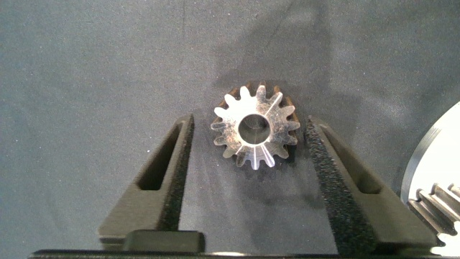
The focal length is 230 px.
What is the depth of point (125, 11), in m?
0.130
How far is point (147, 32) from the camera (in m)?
0.131
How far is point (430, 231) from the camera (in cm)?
6.6
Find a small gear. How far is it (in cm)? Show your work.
Position in the image: (254, 126)
Endpoints: (246, 86), (262, 160)
Span in pixels = √((262 − 246)² + (160 − 86)²) = 76 px
Actual span ≈ 4.0 cm
Depth = focal length × actual span / span in pixels = 230 × 4.0 / 76 = 12.1 cm
